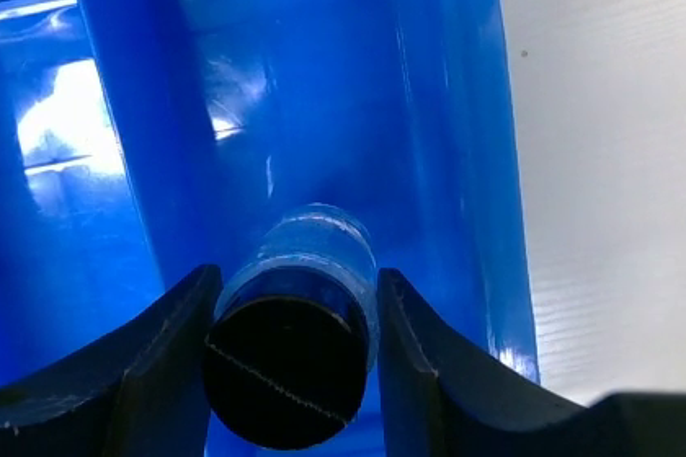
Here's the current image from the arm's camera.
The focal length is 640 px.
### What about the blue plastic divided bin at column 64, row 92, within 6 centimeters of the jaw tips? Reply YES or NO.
NO

